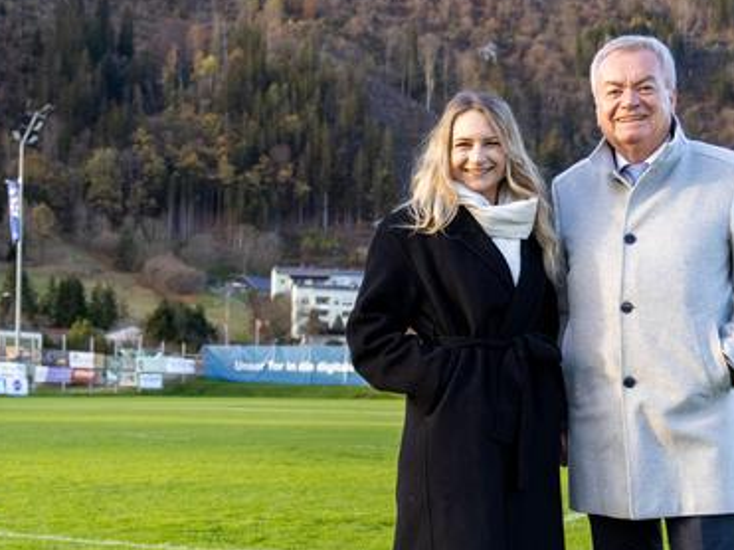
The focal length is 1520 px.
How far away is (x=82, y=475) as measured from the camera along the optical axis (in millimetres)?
12709

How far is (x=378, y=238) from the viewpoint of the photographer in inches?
167

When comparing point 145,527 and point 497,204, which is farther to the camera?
point 145,527

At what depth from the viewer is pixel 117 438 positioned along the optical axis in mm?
19270

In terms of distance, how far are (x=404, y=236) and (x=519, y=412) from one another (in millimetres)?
575

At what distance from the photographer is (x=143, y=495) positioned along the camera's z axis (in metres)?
11.0

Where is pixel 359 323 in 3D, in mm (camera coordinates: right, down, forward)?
(-22, 134, 4214)

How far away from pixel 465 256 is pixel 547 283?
10.0 inches

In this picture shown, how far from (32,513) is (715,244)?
6463 mm

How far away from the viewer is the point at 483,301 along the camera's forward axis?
4125 mm

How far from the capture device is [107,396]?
4946 centimetres

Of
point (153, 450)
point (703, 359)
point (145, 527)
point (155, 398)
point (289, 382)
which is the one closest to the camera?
point (703, 359)

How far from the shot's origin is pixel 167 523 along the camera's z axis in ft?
30.2

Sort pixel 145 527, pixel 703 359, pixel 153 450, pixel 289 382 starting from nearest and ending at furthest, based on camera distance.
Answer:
pixel 703 359
pixel 145 527
pixel 153 450
pixel 289 382

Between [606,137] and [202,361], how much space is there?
56449 mm

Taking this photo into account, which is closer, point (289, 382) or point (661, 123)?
point (661, 123)

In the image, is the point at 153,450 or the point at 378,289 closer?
the point at 378,289

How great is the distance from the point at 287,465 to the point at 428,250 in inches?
410

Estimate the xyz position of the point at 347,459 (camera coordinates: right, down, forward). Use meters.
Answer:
(-0.20, 1.89, 15.54)

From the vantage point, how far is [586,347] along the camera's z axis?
4197 mm

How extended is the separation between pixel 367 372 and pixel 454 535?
506mm

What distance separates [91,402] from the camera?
40220 millimetres

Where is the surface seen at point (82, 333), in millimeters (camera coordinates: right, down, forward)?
(-13804, 2828, 73715)
